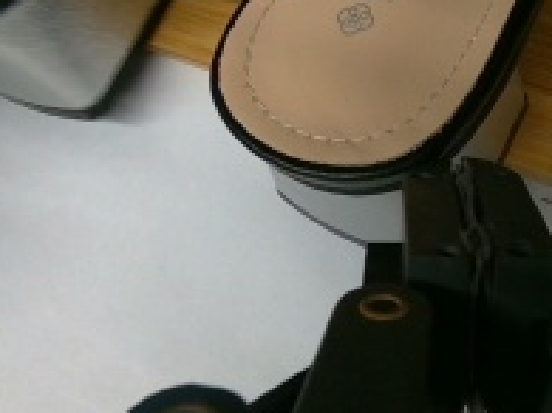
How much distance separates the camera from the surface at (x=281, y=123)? Approximately 11.0 centimeters
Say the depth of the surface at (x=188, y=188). Approximately 18.7 centimeters
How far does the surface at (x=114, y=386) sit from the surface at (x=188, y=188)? Approximately 5.7 centimeters
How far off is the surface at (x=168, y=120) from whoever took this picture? Approximately 19.6 centimeters
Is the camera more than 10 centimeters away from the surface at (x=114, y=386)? Yes
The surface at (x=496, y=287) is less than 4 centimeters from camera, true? No
